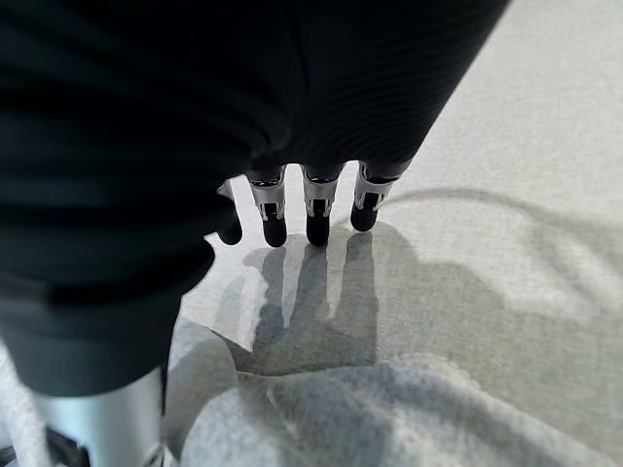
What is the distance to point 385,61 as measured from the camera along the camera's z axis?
0.205ft

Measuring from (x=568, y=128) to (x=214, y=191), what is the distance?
0.837 feet

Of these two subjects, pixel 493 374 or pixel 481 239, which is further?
pixel 481 239

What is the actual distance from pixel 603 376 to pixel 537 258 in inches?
2.39

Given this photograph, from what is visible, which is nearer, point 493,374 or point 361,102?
point 361,102

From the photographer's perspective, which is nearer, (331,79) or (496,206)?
(331,79)

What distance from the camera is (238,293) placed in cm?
21.1

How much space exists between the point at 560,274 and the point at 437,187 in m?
0.085

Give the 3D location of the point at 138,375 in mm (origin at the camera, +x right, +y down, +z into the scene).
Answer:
(-34, 28, 67)

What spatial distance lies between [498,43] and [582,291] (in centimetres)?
26.1

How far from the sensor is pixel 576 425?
11.8cm

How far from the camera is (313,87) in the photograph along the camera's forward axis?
0.067m

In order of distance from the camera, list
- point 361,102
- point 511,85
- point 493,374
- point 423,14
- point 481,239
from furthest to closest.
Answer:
1. point 511,85
2. point 481,239
3. point 493,374
4. point 361,102
5. point 423,14

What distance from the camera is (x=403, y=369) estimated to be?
0.113 metres

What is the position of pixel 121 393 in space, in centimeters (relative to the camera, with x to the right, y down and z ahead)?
(-3.8, 3.1, 6.6)

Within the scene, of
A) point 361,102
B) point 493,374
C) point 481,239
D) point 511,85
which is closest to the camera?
point 361,102

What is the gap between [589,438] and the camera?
11.4cm

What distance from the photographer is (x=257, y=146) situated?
7.0cm

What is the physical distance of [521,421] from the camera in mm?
92

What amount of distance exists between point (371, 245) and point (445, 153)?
0.310ft

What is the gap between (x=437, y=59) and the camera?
0.063 m

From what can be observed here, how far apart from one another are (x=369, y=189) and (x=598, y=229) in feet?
0.418

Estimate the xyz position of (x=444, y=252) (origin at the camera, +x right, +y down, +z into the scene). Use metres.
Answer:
(0.086, 0.002, 0.180)
